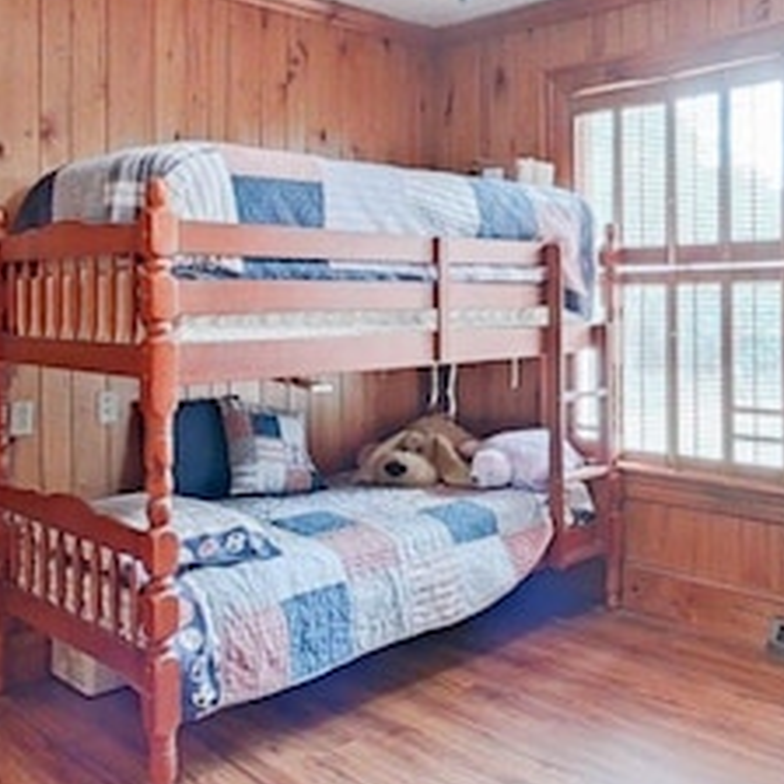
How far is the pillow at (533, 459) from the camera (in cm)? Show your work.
Edges: (472, 457), (585, 461)
True size ≈ 43.8 cm
Size in the image = √((585 − 472)² + (461 − 457)²) = 113 px
Focal length ≈ 980 px
Depth = focal length × true size ÷ size in the image = 980 × 43.8 ÷ 113 = 379.9 cm
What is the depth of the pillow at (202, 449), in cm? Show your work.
Edges: (198, 398), (204, 500)
True size ≈ 37.0 cm
Size in the image = √((204 − 198)² + (500 − 398)²) = 102 px
Depth = focal length × true size ÷ size in the image = 980 × 37.0 ÷ 102 = 355.5 cm
